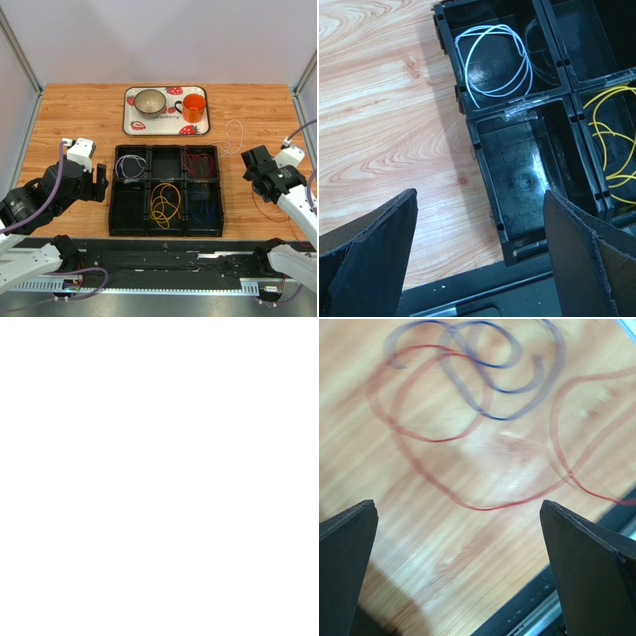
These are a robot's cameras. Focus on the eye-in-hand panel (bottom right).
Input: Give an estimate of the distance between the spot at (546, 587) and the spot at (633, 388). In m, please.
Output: 0.220
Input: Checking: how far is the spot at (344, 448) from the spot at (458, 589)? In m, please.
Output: 0.182
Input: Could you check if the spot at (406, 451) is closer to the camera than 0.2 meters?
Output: Nope.
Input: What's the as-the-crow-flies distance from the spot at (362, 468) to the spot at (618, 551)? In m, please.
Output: 0.244
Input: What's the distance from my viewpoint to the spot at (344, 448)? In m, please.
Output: 0.268
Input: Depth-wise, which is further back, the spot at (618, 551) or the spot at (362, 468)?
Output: spot at (362, 468)
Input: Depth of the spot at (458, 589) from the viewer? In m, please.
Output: 0.289
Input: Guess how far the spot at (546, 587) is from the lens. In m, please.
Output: 0.298
